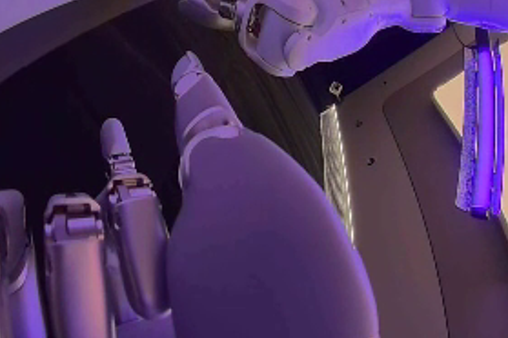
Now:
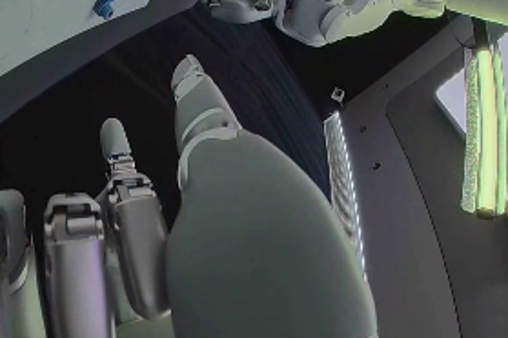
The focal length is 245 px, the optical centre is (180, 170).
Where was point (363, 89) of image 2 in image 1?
[361, 85]
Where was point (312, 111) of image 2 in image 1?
[308, 103]
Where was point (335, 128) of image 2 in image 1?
[332, 121]
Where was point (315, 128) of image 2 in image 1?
[312, 120]
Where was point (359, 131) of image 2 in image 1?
[355, 126]
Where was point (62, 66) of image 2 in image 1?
[56, 33]
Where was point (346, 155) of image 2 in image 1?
[341, 149]
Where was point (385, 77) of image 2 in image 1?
[383, 74]
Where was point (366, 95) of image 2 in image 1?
[364, 90]
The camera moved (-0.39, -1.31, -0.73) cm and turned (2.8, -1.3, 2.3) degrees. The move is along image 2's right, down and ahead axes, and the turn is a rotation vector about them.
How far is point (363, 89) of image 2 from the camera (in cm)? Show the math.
In image 1: (361, 85)
Lens distortion: too large to triangulate
Depth by eye ≈ 221.1 cm
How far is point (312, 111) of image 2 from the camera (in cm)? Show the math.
In image 1: (308, 103)
Lens distortion: too large to triangulate
Depth by eye ≈ 244.8 cm
